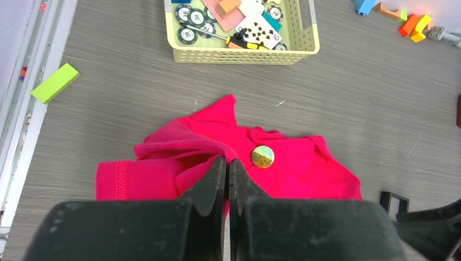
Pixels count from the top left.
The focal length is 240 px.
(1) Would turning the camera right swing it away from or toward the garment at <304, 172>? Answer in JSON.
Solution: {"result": "toward"}
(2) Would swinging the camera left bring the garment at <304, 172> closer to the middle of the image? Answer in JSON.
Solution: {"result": "no"}
